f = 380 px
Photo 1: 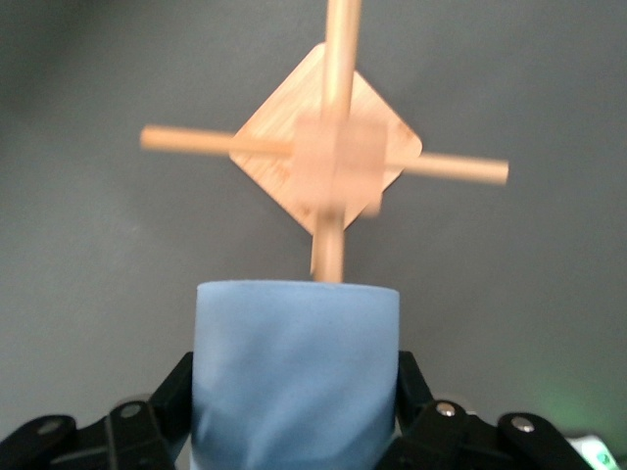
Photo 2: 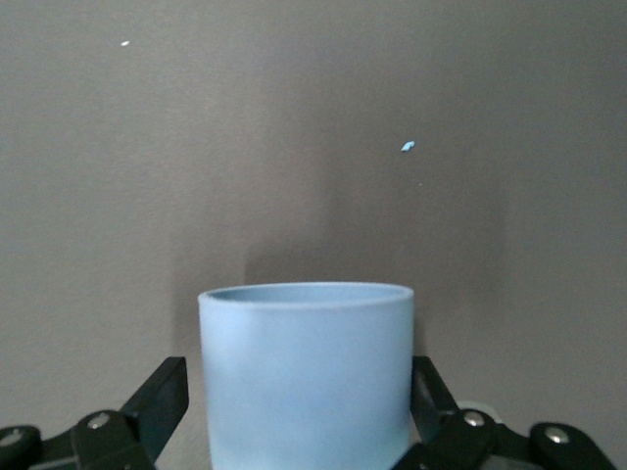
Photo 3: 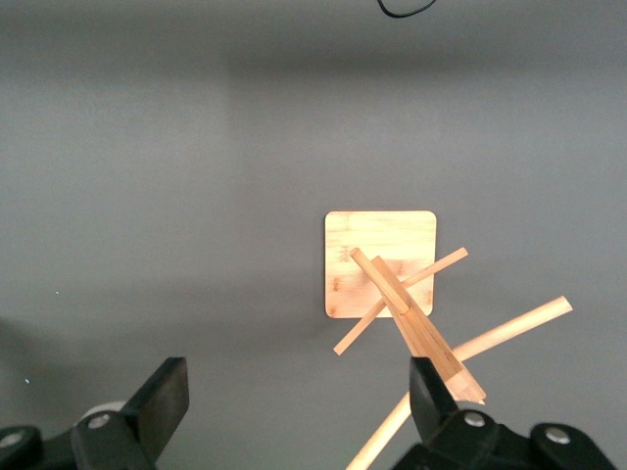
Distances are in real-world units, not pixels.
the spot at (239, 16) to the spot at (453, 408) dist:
0.55m
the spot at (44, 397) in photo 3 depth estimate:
0.60m
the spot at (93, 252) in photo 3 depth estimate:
0.56m
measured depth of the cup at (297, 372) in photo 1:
0.10m
